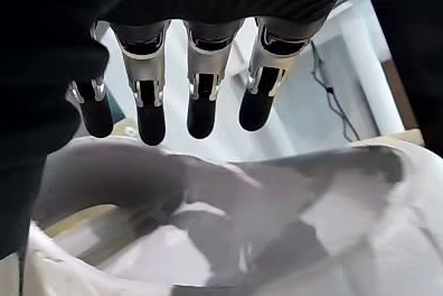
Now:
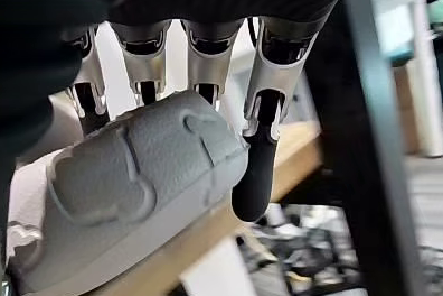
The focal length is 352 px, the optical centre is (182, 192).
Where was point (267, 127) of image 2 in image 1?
moved
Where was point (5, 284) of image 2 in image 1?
on the gripper
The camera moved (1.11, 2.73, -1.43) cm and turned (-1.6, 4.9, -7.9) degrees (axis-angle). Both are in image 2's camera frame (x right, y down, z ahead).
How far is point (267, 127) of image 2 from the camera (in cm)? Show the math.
In image 1: it moved, so can't triangulate
Depth by eye ≈ 14.0 cm
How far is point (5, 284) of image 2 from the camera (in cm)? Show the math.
In image 1: it moves with the camera, so can't triangulate
Depth by eye ≈ 8.2 cm
